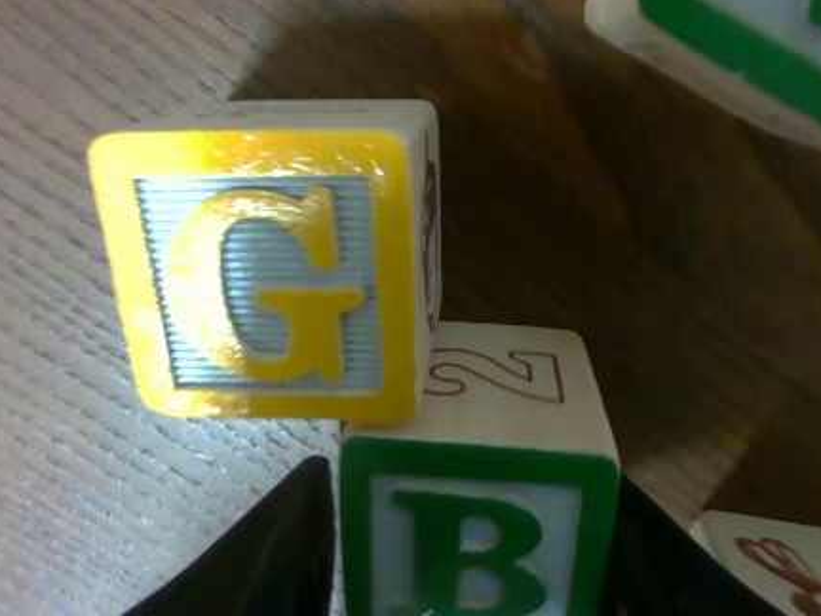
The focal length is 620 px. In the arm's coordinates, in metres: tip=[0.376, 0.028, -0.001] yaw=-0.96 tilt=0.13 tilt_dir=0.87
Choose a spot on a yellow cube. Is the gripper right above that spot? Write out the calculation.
Yellow cube: at (268, 198)
Going straight down, the gripper lands at: (445, 461)
Offset right in the picture ~ -0.015 m
Offset up in the picture ~ 0.051 m
Picture right, in the arm's axes = (cos(yaw), sin(yaw)) = (cos(-0.96), sin(-0.96)) = (0.574, -0.819)
Picture up, in the arm's axes = (-sin(yaw), cos(yaw)) = (0.819, 0.574)
Move = offset right * picture right + offset up * picture up = -0.015 * (0.574, -0.819) + 0.051 * (0.819, 0.574) = (0.033, 0.042) m
Target = tip + move = (0.376, 0.028) + (0.033, 0.042) = (0.409, 0.070) m
Distance to move = sqrt(0.033**2 + 0.042**2) = 0.053 m
Lined up (within 0.02 m)? 0.053 >= 0.02, so no
